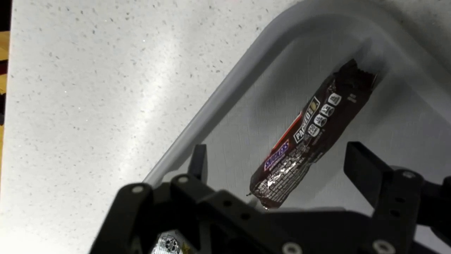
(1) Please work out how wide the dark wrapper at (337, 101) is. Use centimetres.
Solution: My estimate is 3.4 cm.
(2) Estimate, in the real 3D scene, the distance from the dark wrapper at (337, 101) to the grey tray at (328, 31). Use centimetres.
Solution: ~5.1 cm
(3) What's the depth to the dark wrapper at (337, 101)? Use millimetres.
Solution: It's 172 mm away.
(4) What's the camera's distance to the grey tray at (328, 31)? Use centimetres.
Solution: The camera is 18.1 cm from the grey tray at (328, 31).
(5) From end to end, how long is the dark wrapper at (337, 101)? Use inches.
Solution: Best guess, 5.1 in.
